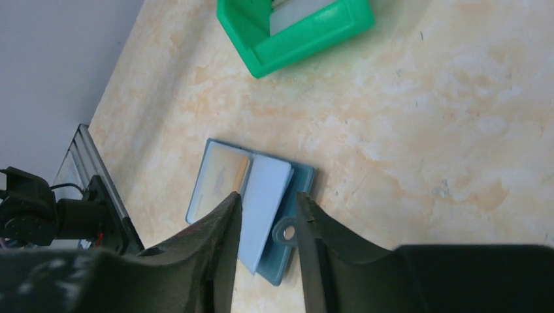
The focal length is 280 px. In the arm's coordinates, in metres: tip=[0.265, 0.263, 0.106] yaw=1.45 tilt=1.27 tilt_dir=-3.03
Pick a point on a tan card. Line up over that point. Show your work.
Tan card: at (222, 176)
Spot straight below the gripper: (344, 215)
Error right in the picture ~ -0.127 m
Error up in the picture ~ 0.050 m
Picture right, in the arm's axes = (cos(yaw), sin(yaw)) = (cos(1.45), sin(1.45)) = (0.121, 0.993)
Picture up, in the arm's axes = (-sin(yaw), cos(yaw)) = (-0.993, 0.121)
Move = error right * picture right + error up * picture up = -0.127 * (0.121, 0.993) + 0.050 * (-0.993, 0.121) = (-0.065, -0.120) m
New position = tip + move = (0.265, 0.263) + (-0.065, -0.120) = (0.200, 0.143) m
Distance to move = sqrt((-0.065)**2 + (-0.120)**2) = 0.136 m
Lined up to begin with (within 0.02 m)? 0.136 >= 0.02, so no
